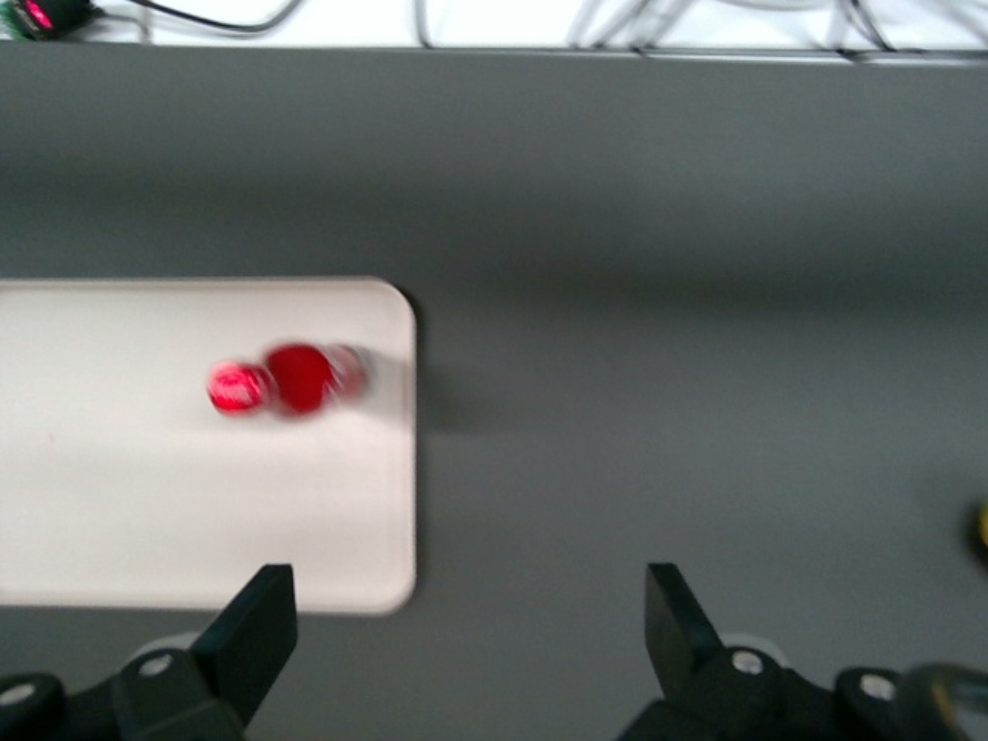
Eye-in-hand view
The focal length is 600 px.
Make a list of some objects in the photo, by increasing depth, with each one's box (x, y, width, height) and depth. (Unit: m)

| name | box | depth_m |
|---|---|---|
| red plastic bottle | [207, 343, 160, 74] | 0.350 |
| white tray | [0, 279, 415, 334] | 0.491 |

